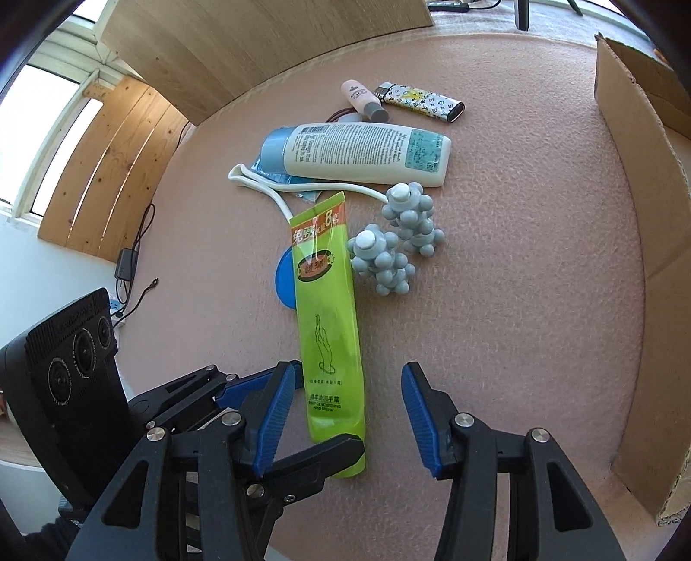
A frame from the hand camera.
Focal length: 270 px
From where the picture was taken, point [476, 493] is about 4.7 centimeters away.
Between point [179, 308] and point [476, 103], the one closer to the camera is point [476, 103].
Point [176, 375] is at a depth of 25.3 centimeters.
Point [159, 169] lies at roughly 47.4 centimeters from the camera.
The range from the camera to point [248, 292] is 20.9 centimeters.
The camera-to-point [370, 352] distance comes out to 14.7 centimeters.
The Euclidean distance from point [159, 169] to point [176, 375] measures 53.0 centimeters.
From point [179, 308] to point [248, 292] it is 13.4 centimeters.
